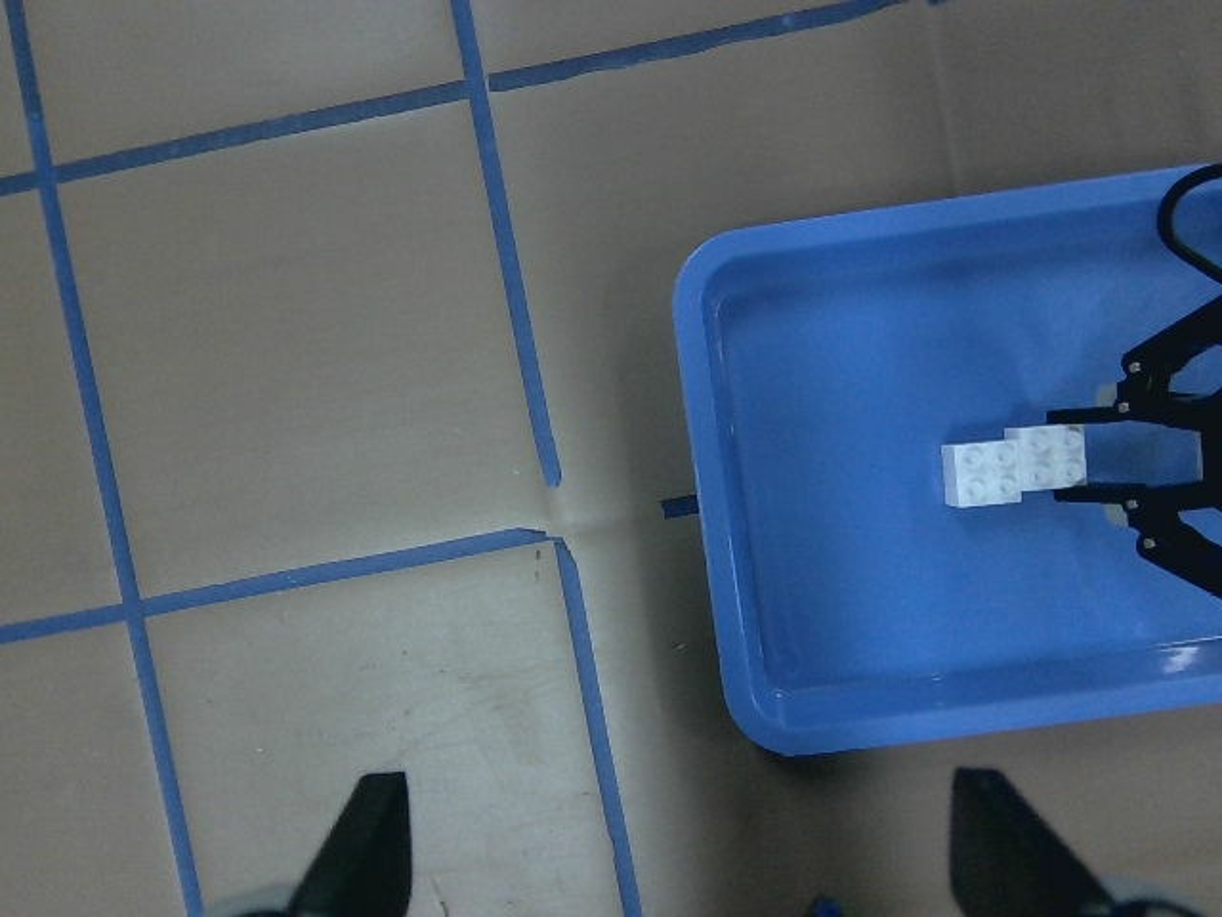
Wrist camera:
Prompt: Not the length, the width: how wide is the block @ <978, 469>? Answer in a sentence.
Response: In reality, the block @ <978, 469> is 3.6 cm wide.

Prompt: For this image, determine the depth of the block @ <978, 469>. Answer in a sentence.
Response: Along the camera's viewing axis, the block @ <978, 469> is 44.8 cm out.

